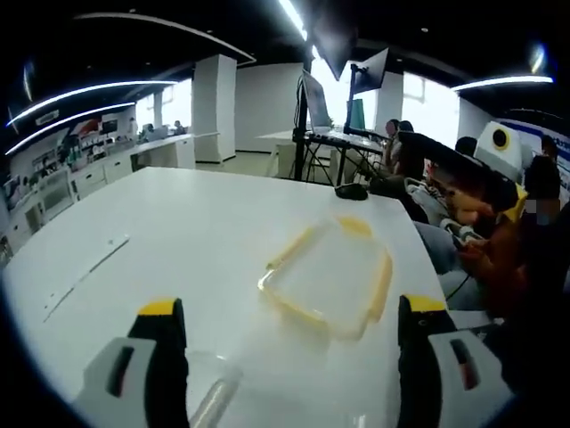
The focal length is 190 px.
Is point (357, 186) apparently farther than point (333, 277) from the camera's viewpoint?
Yes

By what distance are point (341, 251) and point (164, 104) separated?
6.679m

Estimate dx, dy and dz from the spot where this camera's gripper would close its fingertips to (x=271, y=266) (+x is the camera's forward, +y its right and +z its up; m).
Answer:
(0.128, -0.022, -0.023)

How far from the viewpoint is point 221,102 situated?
11.233ft

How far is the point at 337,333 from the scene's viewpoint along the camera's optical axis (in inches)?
6.71

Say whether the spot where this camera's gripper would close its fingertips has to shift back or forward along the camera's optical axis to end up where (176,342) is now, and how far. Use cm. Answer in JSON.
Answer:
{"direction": "back", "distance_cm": 6.8}

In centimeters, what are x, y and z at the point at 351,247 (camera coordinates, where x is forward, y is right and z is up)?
(30.9, 10.8, -5.9)

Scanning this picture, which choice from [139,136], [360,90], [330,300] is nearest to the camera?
[330,300]

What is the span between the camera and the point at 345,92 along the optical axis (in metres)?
3.662

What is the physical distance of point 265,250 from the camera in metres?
0.296

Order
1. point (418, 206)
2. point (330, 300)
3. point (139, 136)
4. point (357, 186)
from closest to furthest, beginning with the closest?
1. point (330, 300)
2. point (357, 186)
3. point (418, 206)
4. point (139, 136)

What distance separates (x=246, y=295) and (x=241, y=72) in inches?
219.53

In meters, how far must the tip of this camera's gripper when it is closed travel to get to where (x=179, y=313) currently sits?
0.073

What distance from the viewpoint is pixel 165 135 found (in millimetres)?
3419

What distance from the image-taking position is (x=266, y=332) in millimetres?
171

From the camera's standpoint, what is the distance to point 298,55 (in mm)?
3382

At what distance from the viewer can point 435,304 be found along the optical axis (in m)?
0.066

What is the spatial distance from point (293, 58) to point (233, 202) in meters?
4.956

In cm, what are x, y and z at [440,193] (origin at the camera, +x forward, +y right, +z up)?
(89.4, 96.0, 12.2)

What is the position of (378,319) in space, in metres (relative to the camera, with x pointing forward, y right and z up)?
(0.181, 0.108, -0.128)

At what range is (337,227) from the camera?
36.3 cm

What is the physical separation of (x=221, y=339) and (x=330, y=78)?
4901mm

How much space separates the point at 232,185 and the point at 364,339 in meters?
0.517

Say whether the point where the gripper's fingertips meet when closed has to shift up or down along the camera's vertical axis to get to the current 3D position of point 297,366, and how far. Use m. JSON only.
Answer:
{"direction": "down", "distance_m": 0.097}

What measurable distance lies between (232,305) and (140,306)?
13.4 cm

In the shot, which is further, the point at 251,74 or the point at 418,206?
the point at 251,74

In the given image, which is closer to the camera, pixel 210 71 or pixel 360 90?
pixel 360 90
